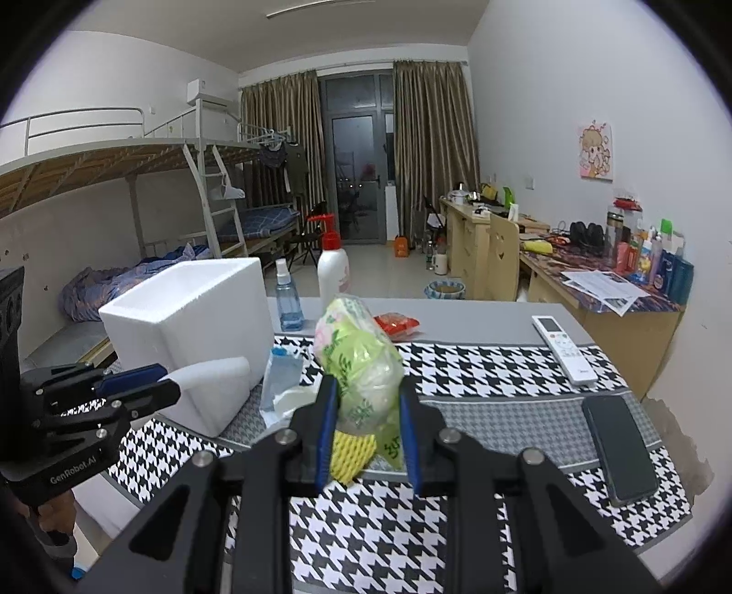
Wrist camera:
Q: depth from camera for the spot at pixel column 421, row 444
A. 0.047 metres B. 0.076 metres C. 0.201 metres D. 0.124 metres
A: B. 0.076 metres
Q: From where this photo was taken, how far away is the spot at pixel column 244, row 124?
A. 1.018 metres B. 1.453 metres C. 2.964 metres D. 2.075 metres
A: C. 2.964 metres
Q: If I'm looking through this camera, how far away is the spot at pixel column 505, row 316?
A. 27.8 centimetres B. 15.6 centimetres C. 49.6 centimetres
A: C. 49.6 centimetres
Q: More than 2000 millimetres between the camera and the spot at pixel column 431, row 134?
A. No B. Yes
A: B. Yes
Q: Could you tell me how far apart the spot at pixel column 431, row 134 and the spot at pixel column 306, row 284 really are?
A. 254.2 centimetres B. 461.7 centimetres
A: A. 254.2 centimetres
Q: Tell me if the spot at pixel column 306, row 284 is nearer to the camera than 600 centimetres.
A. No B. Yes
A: B. Yes
